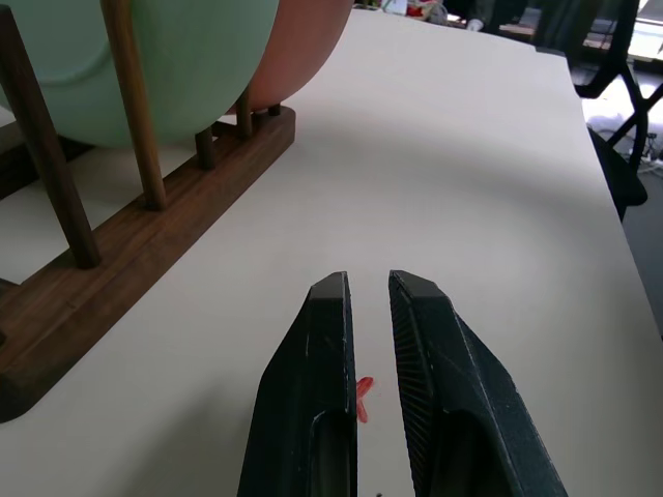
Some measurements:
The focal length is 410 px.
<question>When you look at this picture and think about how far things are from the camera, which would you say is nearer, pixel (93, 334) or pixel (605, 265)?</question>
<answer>pixel (93, 334)</answer>
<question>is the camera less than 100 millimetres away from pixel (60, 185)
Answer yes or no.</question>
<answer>no</answer>
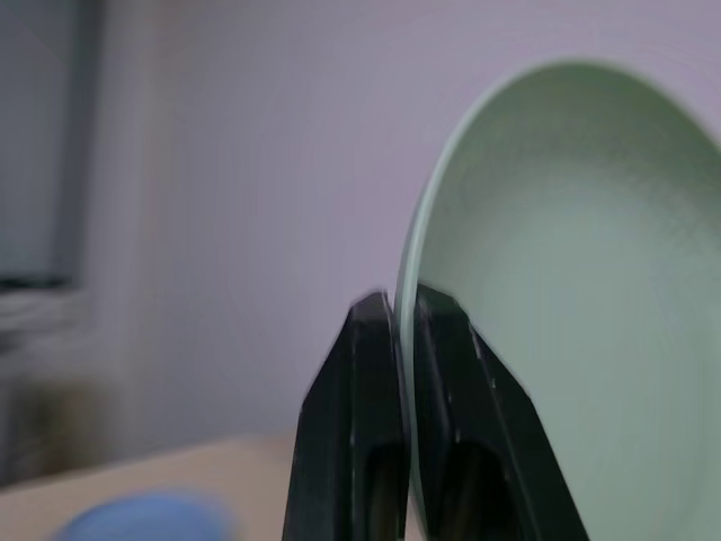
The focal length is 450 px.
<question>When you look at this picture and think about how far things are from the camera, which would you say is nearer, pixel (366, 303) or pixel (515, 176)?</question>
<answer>pixel (366, 303)</answer>
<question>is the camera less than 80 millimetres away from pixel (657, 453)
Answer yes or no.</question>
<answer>no</answer>
